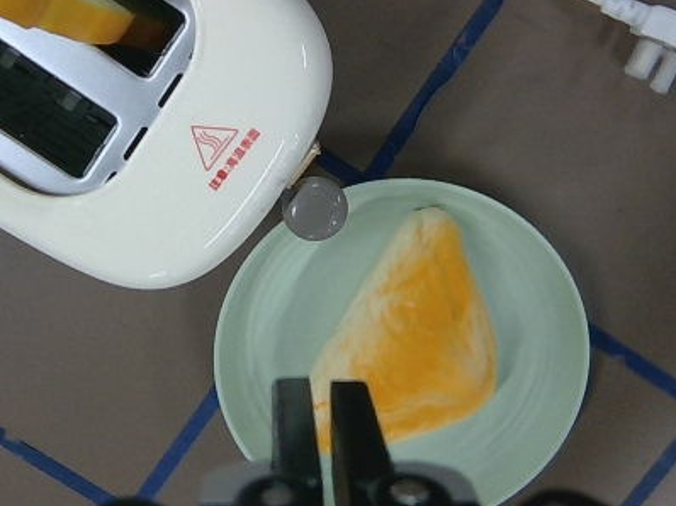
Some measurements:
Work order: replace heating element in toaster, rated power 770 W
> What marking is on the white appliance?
It has a red warning triangle with red characters beside it.
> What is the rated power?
770 W
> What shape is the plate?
Round
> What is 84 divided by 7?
It is 12
> Tell me the width of the knob located at (x=313, y=211) in the real world. Answer in cm. Reply in plain English.
Probably around 2.4 centimeters.
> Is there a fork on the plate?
No, there is no fork on the plate.
